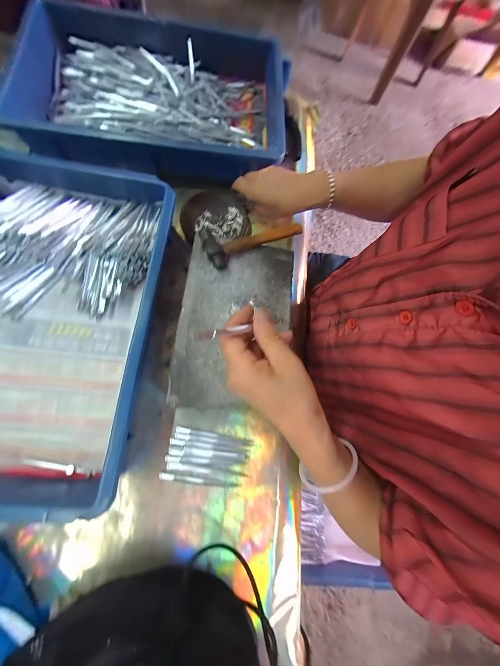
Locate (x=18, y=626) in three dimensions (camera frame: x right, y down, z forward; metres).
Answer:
(-0.225, 0.286, 0.223)

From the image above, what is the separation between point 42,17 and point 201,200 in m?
0.434

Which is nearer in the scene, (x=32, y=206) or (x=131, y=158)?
(x=32, y=206)

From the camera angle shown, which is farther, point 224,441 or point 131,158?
point 131,158

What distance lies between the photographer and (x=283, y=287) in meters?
0.334

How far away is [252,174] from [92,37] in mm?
497

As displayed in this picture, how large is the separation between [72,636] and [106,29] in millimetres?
924

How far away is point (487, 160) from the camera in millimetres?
209

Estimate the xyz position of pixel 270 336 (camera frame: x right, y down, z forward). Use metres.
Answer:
(0.019, 0.003, 0.209)

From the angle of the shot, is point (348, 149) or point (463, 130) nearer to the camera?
point (463, 130)

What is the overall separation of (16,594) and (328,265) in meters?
0.631

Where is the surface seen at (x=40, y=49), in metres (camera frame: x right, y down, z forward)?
(-0.386, -0.525, 0.424)

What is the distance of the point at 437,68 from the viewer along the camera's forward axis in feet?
4.480

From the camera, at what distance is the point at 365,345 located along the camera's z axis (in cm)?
23.8

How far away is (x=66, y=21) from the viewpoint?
46.0 cm

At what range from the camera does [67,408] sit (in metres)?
0.308

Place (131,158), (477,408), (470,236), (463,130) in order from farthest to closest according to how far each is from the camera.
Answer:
(131,158)
(463,130)
(470,236)
(477,408)

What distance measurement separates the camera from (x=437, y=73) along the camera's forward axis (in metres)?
1.377

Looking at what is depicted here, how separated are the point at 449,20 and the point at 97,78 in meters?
1.906

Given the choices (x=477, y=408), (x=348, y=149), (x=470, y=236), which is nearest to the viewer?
(x=477, y=408)

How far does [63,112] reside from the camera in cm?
43.6

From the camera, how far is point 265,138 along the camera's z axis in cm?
44.9

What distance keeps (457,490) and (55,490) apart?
391 millimetres
